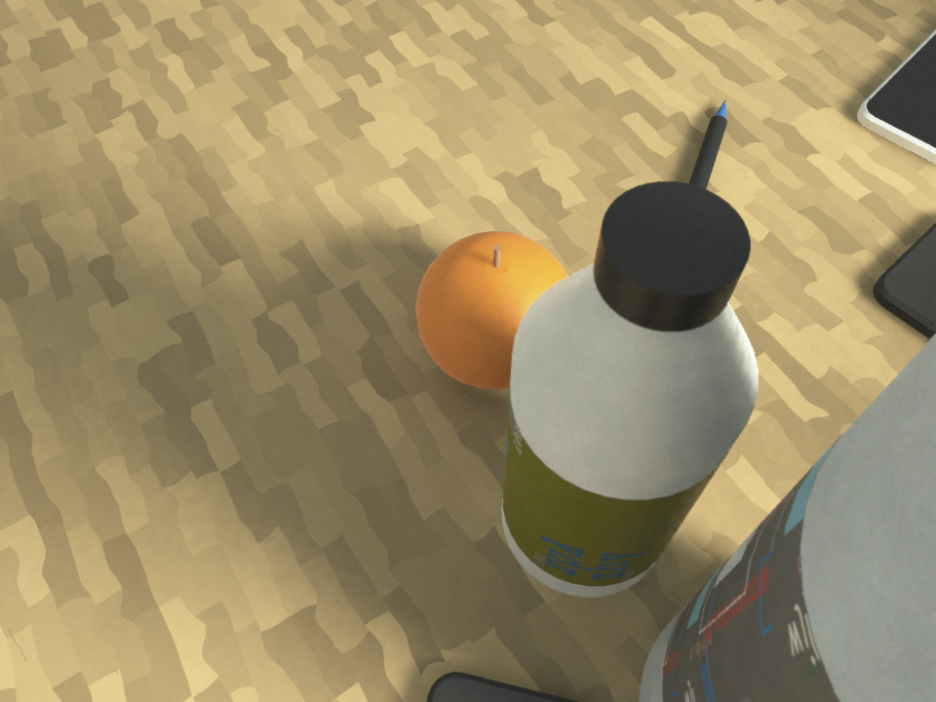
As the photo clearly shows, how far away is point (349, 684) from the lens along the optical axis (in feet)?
0.87

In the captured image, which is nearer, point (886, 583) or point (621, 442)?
point (886, 583)

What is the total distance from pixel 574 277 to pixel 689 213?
38 mm

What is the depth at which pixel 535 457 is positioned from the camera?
20.4 centimetres

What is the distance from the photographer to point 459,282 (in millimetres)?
285

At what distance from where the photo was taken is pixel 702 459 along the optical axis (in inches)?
7.22

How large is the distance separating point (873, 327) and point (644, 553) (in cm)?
17.2

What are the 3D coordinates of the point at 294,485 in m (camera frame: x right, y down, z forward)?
(-0.068, 0.053, 0.303)

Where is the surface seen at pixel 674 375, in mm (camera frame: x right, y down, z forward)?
(45, 5, 170)

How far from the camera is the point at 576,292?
0.18 meters

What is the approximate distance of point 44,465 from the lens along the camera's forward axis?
309 millimetres

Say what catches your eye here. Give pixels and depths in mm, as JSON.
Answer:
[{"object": "bottle", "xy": [627, 391], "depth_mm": 173}]

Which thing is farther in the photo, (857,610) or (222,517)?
(222,517)

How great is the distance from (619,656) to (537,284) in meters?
0.13

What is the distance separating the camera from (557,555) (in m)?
0.25

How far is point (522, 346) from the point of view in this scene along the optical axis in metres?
0.20

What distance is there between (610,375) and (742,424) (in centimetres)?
4.0

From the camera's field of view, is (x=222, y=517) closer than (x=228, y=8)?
Yes
